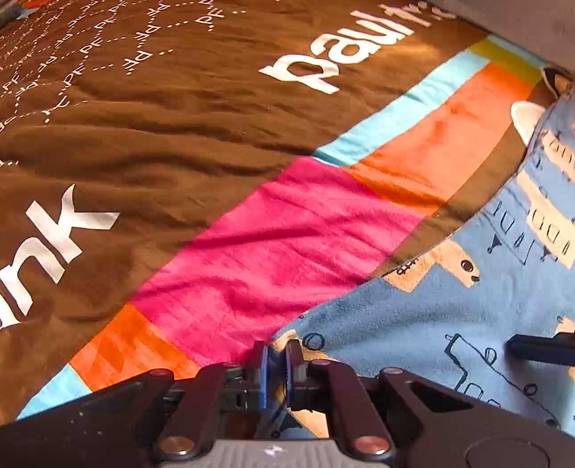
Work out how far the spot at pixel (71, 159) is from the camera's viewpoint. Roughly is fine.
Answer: 22cm
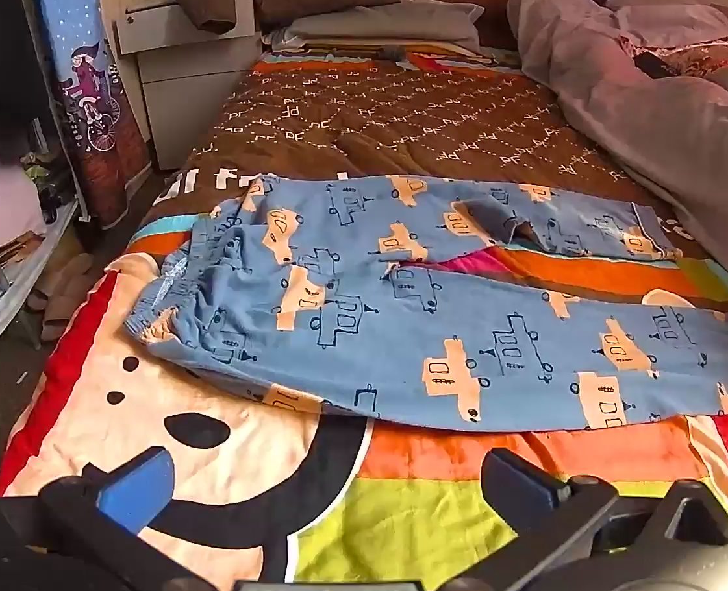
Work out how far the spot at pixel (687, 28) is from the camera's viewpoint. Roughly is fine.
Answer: 103cm
